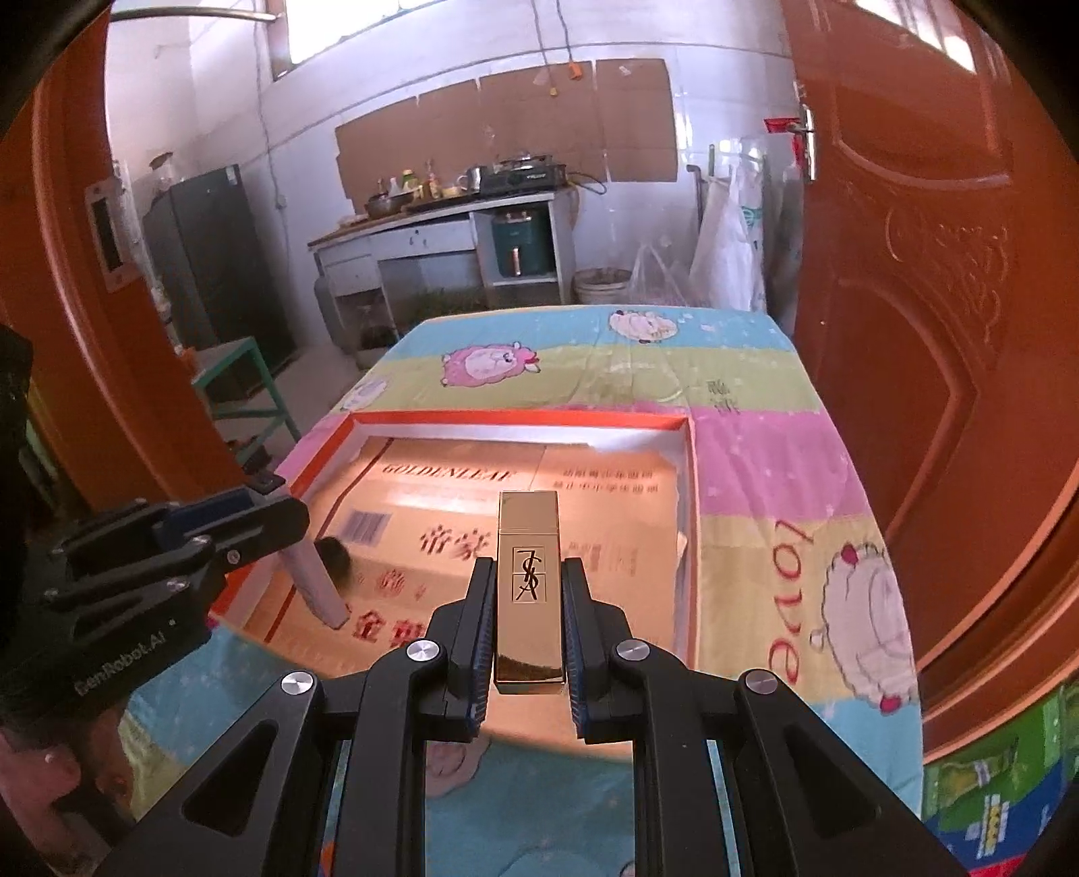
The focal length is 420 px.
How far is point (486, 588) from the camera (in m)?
0.10
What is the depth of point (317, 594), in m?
0.16
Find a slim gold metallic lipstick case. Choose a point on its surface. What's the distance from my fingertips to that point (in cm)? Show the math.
Where the fingertips would meet: pixel (535, 576), depth ≈ 12.9 cm
Slim gold metallic lipstick case: pixel (530, 555), depth ≈ 11.4 cm
Forward = object depth - fingertip depth = 11.4 - 12.9 = -1.5 cm
Right of the fingertips ≈ -0.2 cm
Down from the fingertips ≈ -1.1 cm
Total distance = √(forward² + right² + down²) = √((-1.5)² + (-0.2)² + (-1.1)²) = 1.9 cm
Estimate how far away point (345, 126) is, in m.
1.58
